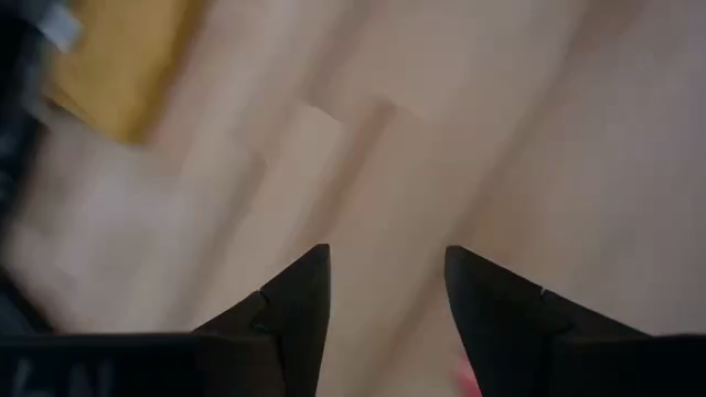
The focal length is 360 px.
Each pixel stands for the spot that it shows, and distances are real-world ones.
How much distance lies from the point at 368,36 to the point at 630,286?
0.208 meters

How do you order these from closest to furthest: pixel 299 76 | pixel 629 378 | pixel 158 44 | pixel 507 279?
pixel 629 378 < pixel 507 279 < pixel 299 76 < pixel 158 44

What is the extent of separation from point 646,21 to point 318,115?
189 millimetres

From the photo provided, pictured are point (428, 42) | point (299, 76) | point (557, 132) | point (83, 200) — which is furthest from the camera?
point (83, 200)

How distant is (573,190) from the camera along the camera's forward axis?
0.192 meters

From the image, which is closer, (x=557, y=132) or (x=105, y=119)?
(x=557, y=132)

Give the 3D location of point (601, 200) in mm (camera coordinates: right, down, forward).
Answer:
(130, -1, 187)

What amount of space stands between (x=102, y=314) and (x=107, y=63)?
22.7cm

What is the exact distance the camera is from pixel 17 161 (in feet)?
1.150

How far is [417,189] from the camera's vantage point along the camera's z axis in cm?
22.2

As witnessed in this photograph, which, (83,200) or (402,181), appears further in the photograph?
(83,200)

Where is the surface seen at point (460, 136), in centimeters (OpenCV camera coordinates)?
(6.3, -3.9, 21.3)

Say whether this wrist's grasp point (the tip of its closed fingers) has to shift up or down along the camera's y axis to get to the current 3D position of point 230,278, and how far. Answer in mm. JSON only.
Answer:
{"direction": "down", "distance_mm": 40}

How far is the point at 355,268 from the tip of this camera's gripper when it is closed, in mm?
131

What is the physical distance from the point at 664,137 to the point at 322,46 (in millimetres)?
205

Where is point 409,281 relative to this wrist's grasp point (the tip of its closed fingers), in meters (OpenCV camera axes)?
(0.024, 0.031, 0.115)

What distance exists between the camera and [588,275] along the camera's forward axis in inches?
7.46

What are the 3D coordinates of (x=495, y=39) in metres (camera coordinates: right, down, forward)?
(0.081, -0.094, 0.205)

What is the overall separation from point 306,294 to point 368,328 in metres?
0.174

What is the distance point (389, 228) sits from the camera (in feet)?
0.752

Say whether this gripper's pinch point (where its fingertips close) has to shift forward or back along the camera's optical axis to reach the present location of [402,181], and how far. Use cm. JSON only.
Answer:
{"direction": "forward", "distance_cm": 11.6}

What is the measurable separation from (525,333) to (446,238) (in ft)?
0.500

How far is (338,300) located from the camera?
24.2 cm

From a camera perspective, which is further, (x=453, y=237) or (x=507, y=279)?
(x=453, y=237)

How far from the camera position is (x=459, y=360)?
0.701 feet

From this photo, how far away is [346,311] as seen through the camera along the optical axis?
0.240 metres

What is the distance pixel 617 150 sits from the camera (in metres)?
0.185
